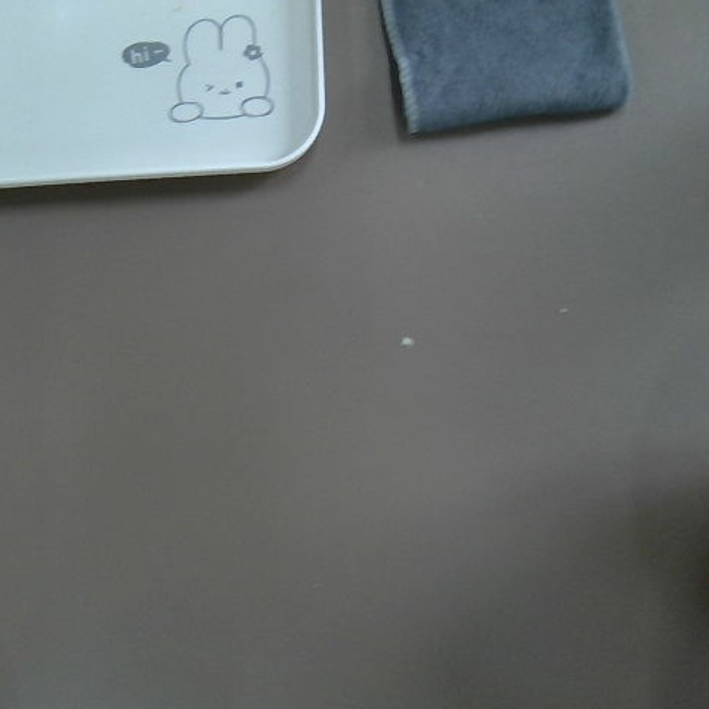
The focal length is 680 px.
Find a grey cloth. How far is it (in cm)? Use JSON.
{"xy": [477, 59], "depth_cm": 37.3}
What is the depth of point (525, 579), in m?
0.35
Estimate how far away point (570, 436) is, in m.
0.36
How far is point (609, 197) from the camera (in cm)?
37.0
